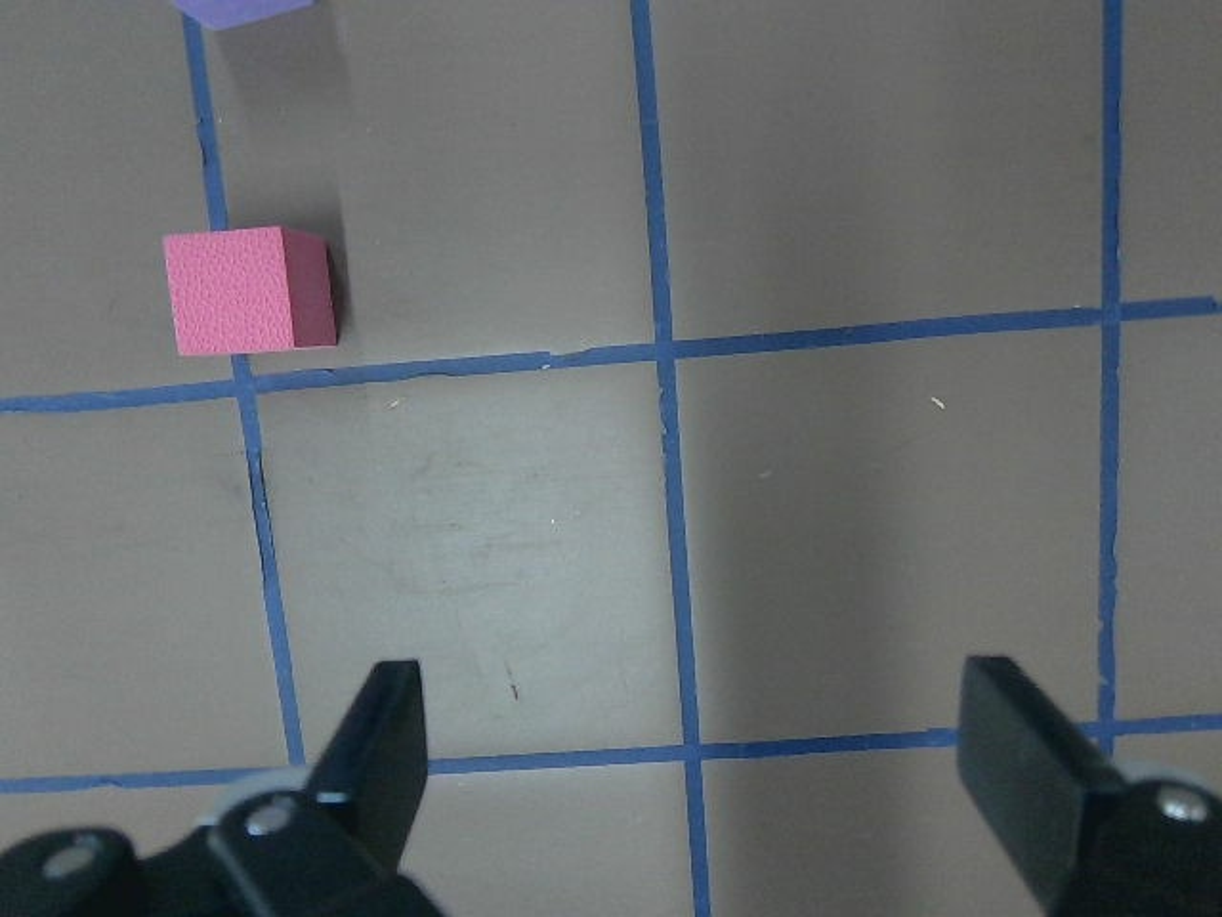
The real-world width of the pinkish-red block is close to 7.9 centimetres.
